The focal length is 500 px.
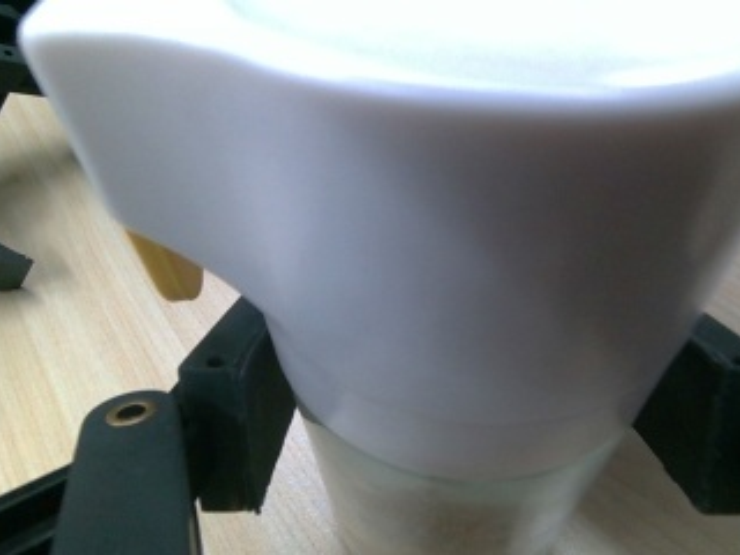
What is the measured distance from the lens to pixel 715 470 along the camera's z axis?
2.72 inches

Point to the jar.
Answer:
(475,232)

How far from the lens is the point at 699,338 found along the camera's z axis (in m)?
0.071

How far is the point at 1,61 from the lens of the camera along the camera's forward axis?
0.742ft

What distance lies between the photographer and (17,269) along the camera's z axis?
0.197m

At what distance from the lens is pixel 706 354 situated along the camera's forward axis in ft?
0.223

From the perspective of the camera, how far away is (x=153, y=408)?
2.61 inches

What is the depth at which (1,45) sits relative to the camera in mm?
232

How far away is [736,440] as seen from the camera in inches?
2.66
